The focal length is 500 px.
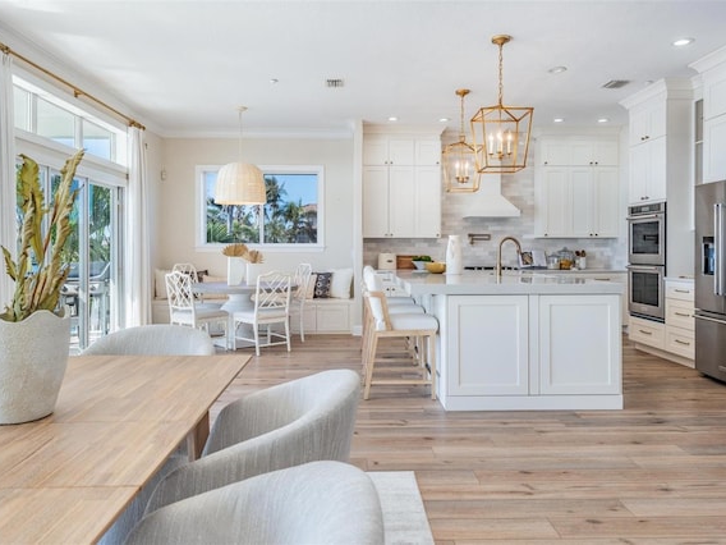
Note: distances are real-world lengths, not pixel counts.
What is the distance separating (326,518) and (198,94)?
5625 mm

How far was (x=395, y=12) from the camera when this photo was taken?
3606 millimetres

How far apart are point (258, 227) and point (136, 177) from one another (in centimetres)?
183

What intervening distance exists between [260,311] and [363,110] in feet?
9.02

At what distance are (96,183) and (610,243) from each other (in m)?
6.80

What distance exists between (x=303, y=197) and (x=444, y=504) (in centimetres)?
580

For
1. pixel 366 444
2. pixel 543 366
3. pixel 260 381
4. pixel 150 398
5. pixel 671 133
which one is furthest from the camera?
pixel 671 133

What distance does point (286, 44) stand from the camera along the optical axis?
4.17m

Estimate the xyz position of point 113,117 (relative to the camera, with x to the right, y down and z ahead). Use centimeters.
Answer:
(-281, -175, 570)

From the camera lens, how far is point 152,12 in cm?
363

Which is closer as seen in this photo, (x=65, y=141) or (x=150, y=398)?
(x=150, y=398)

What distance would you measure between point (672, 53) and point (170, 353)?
4.74m

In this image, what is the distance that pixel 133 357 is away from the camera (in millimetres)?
1773

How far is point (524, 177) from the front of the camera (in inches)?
287

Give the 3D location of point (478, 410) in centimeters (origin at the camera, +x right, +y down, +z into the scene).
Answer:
(80, 94, 344)

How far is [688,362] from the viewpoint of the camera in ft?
15.6

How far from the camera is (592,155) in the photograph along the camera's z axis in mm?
6975

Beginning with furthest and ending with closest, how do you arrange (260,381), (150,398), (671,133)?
(671,133) > (260,381) > (150,398)

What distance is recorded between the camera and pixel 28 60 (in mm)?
4144

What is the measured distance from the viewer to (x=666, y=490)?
228 cm

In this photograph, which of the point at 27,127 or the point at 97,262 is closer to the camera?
the point at 27,127

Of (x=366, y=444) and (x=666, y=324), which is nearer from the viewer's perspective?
(x=366, y=444)

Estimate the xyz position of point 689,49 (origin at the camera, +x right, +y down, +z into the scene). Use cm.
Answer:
(279, -190, 424)
